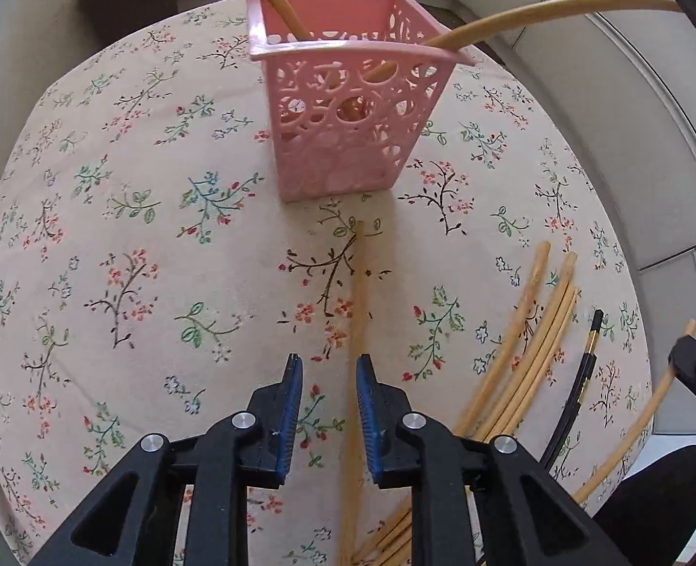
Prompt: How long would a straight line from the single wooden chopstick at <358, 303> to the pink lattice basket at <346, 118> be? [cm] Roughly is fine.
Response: About 9 cm.

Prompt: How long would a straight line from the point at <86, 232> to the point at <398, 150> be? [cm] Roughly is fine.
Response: About 20 cm.

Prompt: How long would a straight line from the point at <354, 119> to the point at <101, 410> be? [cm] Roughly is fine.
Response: About 20 cm.

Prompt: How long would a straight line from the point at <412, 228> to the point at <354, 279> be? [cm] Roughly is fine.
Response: About 5 cm.

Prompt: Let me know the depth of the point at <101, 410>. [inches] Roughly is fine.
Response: About 5 in.

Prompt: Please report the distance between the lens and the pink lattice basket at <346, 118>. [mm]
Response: About 110 mm.

